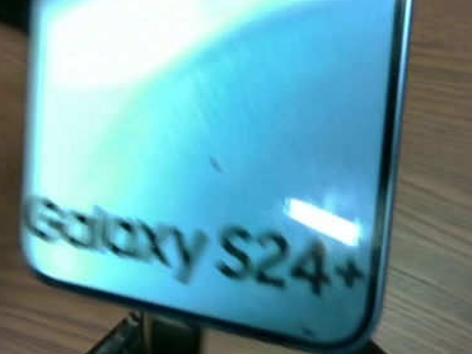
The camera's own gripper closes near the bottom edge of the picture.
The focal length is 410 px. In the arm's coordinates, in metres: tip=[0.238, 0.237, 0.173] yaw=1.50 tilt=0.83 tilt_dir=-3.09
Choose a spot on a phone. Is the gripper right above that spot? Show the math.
Phone: at (218, 66)
Spot straight below the gripper: (246, 339)
Offset right in the image: about 0.001 m
Offset up in the image: about 0.039 m
Image right, in the arm's axes = (cos(yaw), sin(yaw)) = (cos(1.50), sin(1.50)) = (0.071, 0.997)
Image up, in the arm's axes = (-sin(yaw), cos(yaw)) = (-0.997, 0.071)
Move = offset right * image right + offset up * image up = 0.001 * (0.071, 0.997) + 0.039 * (-0.997, 0.071) = (-0.039, 0.004) m
Goal = tip + move = (0.238, 0.237) + (-0.039, 0.004) = (0.199, 0.241) m
Distance to move = sqrt((-0.039)^2 + 0.004^2) = 0.039 m
Lined up (within 0.02 m)? 0.039 >= 0.02, so no
